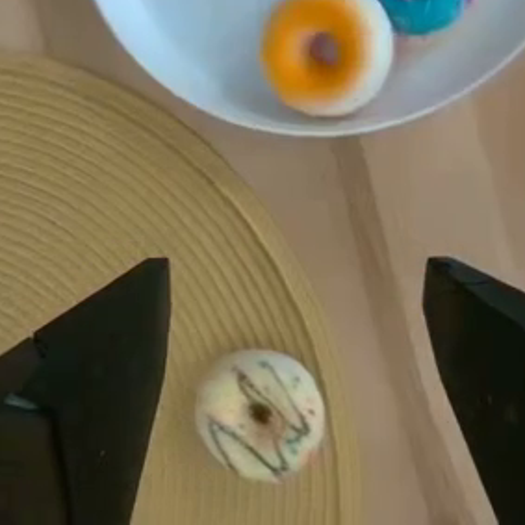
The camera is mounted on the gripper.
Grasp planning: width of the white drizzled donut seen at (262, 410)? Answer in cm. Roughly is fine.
5

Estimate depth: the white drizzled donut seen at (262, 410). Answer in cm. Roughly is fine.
23

